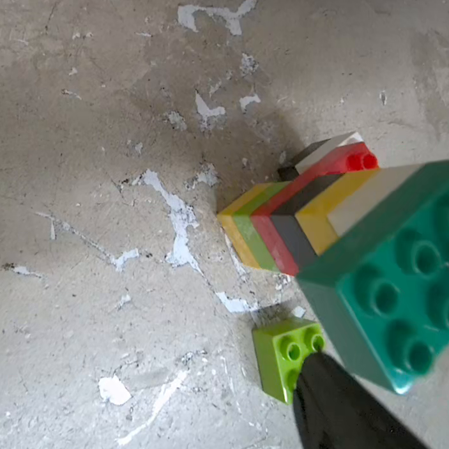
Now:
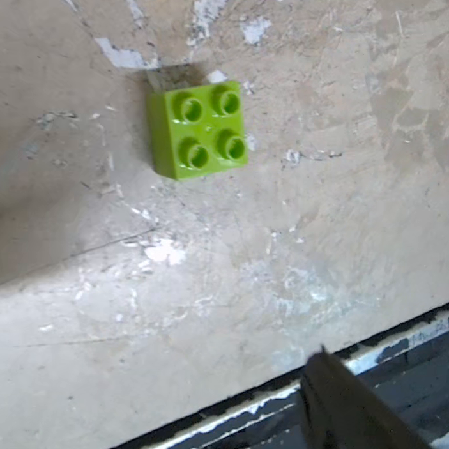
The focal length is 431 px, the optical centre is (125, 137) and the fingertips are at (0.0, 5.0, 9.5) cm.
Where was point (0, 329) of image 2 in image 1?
out of view
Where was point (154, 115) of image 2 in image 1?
[259, 347]
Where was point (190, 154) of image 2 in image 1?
[292, 381]
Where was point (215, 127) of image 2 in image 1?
[305, 357]
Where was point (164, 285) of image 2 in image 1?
out of view
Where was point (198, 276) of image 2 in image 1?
out of view
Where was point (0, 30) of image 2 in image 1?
[157, 296]
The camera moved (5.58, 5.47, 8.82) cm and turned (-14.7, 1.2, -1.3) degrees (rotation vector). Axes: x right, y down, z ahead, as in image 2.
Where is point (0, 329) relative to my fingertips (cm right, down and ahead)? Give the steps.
Match in image 1: out of view, so can't triangulate
Estimated depth ≈ 16.1 cm
Right of the camera ≈ -4.7 cm
Down from the camera ≈ 6.7 cm
From the fingertips = (right, down, depth) - fingertips = (-4.7, 6.7, 16.1) - (0.0, 5.0, 9.5) = (-4.7, 1.7, 6.6) cm
Is that point where the fingertips would close? no
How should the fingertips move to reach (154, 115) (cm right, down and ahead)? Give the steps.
Match in image 1: (259, 347)
Lens distortion: small, but non-square pixels can throw off triangulation
Estimated depth ≈ 16.9 cm
Right of the camera = (x - centre x) · depth / focal length = (154 - 125) · 16.9 / 431 = 1.1 cm
Down from the camera = (y - centre y) · depth / focal length = (115 - 137) · 16.9 / 431 = -0.9 cm
From the fingertips = (right, down, depth) - fingertips = (1.1, -0.9, 16.9) - (0.0, 5.0, 9.5) = (1.1, -5.9, 7.4) cm
Is that point where the fingertips would close? no
